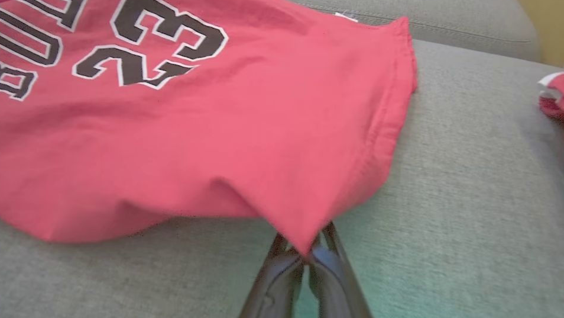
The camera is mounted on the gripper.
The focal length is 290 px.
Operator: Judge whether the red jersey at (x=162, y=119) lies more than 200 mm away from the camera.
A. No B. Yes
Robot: A. No
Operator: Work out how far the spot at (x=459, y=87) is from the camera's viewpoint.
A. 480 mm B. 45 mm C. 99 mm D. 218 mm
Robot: D. 218 mm
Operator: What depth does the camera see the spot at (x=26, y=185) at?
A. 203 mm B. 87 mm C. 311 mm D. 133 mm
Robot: D. 133 mm
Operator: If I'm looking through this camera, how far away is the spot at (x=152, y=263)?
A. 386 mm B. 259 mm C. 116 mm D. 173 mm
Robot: C. 116 mm
